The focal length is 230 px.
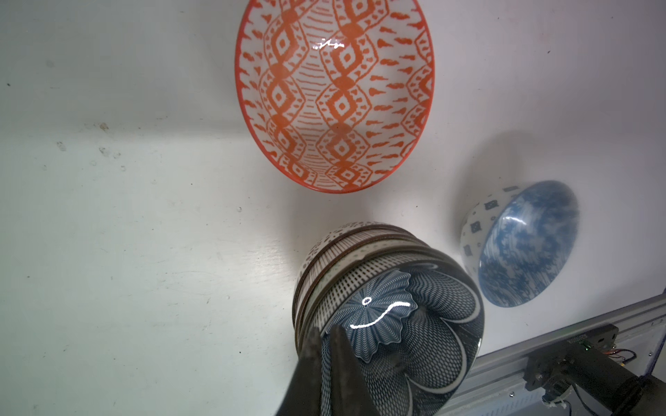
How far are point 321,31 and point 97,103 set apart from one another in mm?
149

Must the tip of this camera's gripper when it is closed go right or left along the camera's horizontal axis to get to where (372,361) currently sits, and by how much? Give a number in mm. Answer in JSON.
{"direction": "right", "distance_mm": 31}

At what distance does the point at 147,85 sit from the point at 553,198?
343 millimetres

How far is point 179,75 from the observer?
0.510ft

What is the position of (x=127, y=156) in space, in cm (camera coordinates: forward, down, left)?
(15.9, -3.1, 13.8)

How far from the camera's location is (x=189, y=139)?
167mm

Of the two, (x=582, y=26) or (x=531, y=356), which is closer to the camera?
(x=582, y=26)

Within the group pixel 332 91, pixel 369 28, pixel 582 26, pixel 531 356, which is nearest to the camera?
pixel 369 28

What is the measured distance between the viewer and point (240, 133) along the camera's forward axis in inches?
6.89

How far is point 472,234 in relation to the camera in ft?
0.690

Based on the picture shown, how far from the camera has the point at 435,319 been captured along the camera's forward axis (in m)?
0.161

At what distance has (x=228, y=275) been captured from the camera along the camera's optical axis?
0.659ft

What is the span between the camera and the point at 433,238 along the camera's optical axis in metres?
0.251

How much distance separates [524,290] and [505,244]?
0.155 ft

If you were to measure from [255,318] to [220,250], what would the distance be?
72mm

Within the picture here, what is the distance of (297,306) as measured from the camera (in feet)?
0.466

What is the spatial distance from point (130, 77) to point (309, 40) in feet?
0.383

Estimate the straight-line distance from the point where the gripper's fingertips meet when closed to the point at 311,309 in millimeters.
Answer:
26

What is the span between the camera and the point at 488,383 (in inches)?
14.15

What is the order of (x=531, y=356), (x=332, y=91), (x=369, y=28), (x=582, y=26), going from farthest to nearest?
(x=531, y=356) > (x=582, y=26) > (x=332, y=91) > (x=369, y=28)

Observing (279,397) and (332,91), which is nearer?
(332,91)

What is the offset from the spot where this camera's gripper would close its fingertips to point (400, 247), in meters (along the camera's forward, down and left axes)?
(0.039, -0.028, -0.041)

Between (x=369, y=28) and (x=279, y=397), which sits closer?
(x=369, y=28)

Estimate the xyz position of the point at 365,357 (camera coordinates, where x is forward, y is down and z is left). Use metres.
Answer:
(0.167, 0.102, -0.026)

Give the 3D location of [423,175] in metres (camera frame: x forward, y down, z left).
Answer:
(0.227, -0.028, -0.092)

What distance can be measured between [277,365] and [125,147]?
0.739 feet

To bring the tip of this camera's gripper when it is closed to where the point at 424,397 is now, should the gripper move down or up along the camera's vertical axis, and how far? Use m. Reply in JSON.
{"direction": "down", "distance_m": 0.067}
